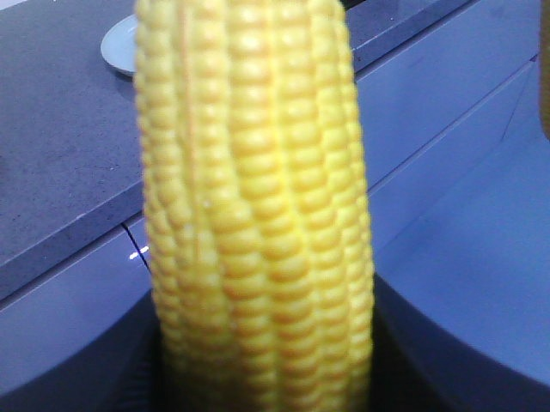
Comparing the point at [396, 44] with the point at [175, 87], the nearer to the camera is the point at [175, 87].
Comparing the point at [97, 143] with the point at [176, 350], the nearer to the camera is the point at [176, 350].
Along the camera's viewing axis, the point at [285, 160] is 7.8cm out.
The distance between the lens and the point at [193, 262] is 8.1cm.
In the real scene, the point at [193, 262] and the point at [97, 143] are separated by 53.6cm, point to point.
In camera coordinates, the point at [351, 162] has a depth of 8.7cm.
